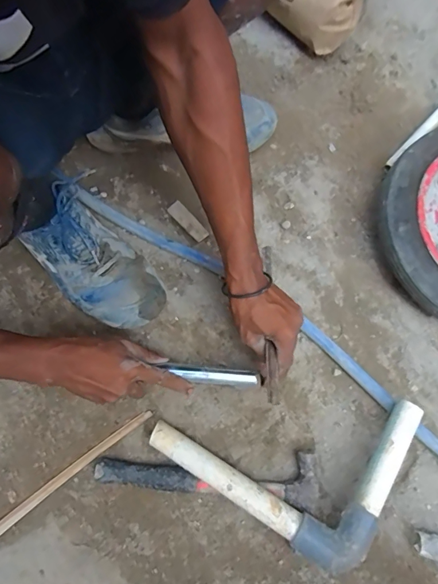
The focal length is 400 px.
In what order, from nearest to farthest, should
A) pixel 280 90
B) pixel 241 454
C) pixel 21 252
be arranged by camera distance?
1. pixel 241 454
2. pixel 21 252
3. pixel 280 90

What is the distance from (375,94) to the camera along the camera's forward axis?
664mm

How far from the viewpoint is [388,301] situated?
1.902 ft

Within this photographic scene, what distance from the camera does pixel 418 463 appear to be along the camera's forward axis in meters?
0.53

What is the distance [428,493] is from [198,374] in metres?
0.33

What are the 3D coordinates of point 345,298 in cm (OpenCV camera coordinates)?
(18.4, 0.9, 58.5)

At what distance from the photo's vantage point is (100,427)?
21.16 inches

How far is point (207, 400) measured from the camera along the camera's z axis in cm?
54.7

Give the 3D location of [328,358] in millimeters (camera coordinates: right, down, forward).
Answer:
(152, 93, 560)

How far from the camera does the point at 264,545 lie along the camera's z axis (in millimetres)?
502

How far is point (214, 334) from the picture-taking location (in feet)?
1.87

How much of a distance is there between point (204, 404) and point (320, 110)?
500 millimetres

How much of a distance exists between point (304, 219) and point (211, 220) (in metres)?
0.22

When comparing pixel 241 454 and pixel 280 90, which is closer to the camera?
pixel 241 454

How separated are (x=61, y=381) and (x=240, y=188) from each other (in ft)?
0.94

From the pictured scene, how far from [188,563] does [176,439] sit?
6.05 inches

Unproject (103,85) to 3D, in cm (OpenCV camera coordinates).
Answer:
(-13.8, -24.7, 47.9)

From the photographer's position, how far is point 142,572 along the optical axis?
49.4cm

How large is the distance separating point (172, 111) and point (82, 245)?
0.22 m

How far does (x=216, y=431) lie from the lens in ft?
1.76

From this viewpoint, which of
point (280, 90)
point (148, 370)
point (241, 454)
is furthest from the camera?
point (280, 90)

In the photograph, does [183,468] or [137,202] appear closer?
[183,468]

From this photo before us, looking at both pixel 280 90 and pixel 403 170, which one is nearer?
pixel 403 170
